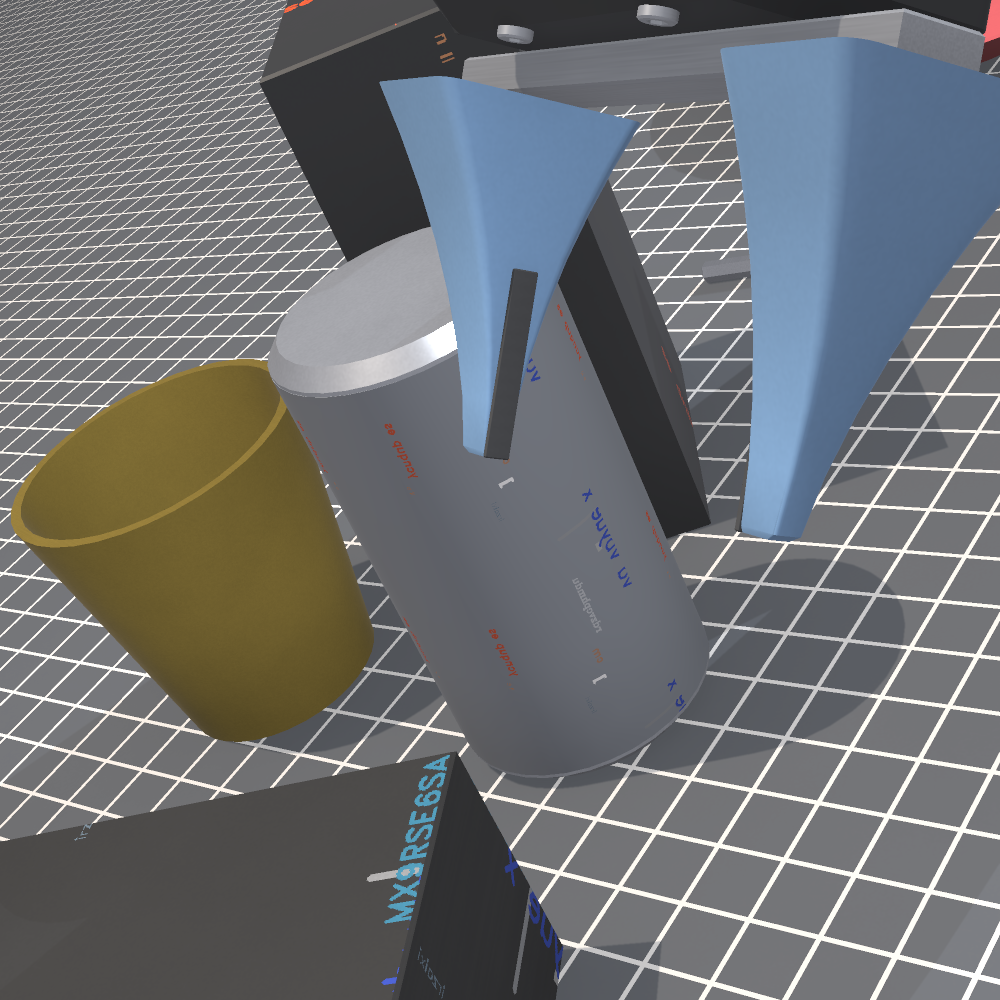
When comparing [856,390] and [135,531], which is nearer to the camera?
[856,390]

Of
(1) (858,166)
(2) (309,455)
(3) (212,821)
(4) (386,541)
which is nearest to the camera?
(1) (858,166)

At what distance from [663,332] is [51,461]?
187mm

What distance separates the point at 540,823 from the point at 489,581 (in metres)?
0.066

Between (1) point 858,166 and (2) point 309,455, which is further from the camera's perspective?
(2) point 309,455

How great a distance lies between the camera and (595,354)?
0.451 m

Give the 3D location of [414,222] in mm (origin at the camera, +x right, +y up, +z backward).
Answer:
(-21, 69, -431)

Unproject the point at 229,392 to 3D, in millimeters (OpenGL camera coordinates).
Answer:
(-77, 31, -494)

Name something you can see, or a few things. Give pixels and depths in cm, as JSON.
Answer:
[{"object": "can", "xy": [489, 545], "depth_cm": 37.6}]

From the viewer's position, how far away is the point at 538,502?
375mm

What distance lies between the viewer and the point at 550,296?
0.862ft

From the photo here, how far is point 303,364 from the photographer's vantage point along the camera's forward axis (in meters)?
0.367

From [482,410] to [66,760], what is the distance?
0.293 metres

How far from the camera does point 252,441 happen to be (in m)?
0.499

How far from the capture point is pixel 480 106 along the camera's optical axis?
252mm

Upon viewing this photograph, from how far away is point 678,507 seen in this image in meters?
0.477

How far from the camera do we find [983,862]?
0.348 meters

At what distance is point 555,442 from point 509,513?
18 mm
